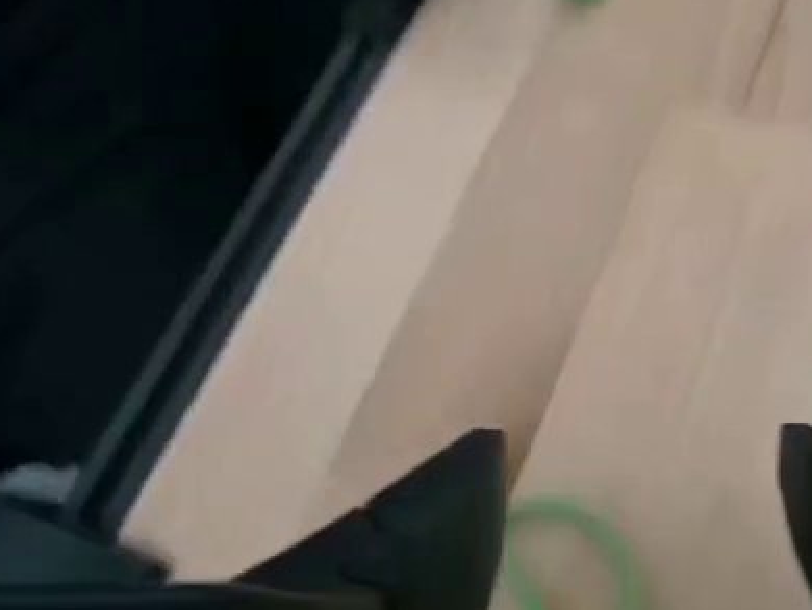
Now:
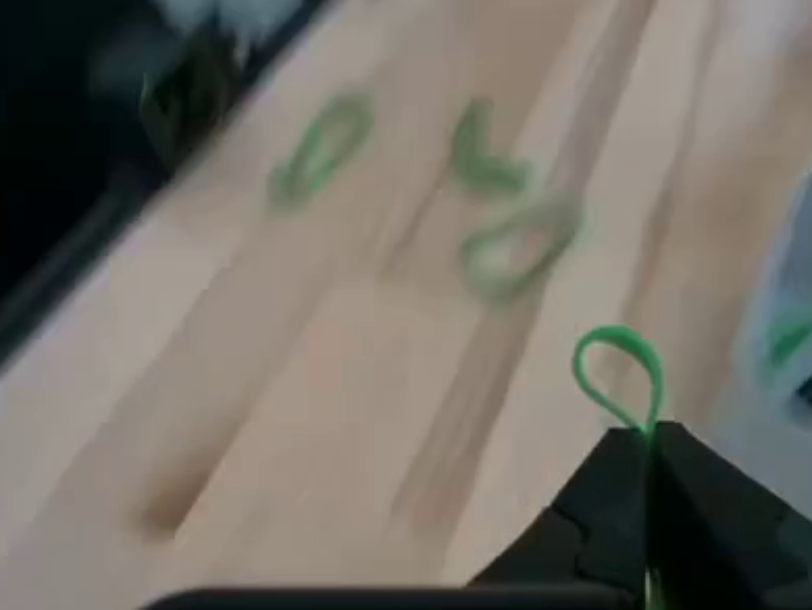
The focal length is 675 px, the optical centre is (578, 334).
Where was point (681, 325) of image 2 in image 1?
out of view
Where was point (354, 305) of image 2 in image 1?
[706, 151]
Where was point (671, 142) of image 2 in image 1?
out of view
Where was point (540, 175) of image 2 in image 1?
out of view
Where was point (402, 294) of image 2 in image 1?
[778, 127]
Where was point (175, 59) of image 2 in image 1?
out of view
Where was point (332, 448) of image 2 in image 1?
[709, 385]
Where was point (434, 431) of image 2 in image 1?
out of view
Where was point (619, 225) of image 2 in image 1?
out of view
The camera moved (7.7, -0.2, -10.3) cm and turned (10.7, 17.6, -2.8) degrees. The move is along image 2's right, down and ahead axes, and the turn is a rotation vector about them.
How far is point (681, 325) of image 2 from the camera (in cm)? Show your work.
In image 1: out of view, so can't triangulate
Estimated depth: about 32.7 cm
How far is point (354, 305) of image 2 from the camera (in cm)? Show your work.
In image 1: (706, 151)
Lens distortion: small
Corrected for the turn = (706, 151) rotated by (-10.7, -17.6, 2.8) degrees = (501, 285)
Shift in x = 501 - 354 = 147 px
Pixels from centre = 501 - 578 = -77 px
Depth = (focal length * move right - pixels from centre * move ahead) / shift = (675 * 7.7 - (-77) * (-10.3)) / 147 = (5197.5 - 793.1) / 147 = 4404.4 / 147 = 30.0 cm
